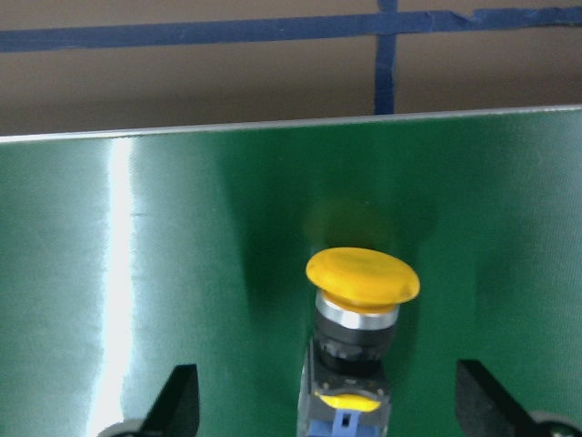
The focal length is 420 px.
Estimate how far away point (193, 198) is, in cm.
15.9
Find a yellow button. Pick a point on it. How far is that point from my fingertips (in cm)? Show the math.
Where the fingertips would meet: at (323, 371), depth ≈ 16.0 cm
Yellow button: at (360, 279), depth ≈ 14.7 cm
Forward = object depth - fingertip depth = 14.7 - 16.0 = -1.3 cm
Right of the fingertips ≈ 1.2 cm
Down from the fingertips ≈ -3.6 cm
Straight-line distance = √(forward² + right² + down²) = √((-1.3)² + 1.2² + (-3.6)²) = 4.0 cm
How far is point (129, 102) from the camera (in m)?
0.216
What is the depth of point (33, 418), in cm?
18.1
